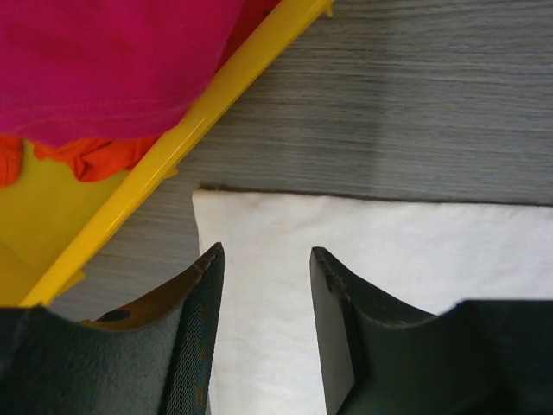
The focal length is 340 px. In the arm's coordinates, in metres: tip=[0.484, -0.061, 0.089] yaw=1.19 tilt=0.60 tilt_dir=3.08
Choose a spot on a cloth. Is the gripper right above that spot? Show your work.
Cloth: pixel (436, 255)
Going straight down, the gripper lands at: (294, 205)
Offset right in the image ≈ 0.089 m
Offset up in the image ≈ -0.026 m
Image right, in the arm's axes = (cos(yaw), sin(yaw)) = (cos(1.19), sin(1.19)) = (0.372, 0.928)
Image up, in the arm's axes = (-sin(yaw), cos(yaw)) = (-0.928, 0.372)
Move = offset right × image right + offset up × image up = 0.089 × (0.372, 0.928) + (-0.026) × (-0.928, 0.372) = (0.057, 0.073) m
New position = tip + move = (0.484, -0.061) + (0.057, 0.073) = (0.541, 0.012) m
Distance to move = √(0.057² + 0.073²) = 0.093 m
Lined up (within 0.02 m)? 0.093 ≥ 0.02, so no
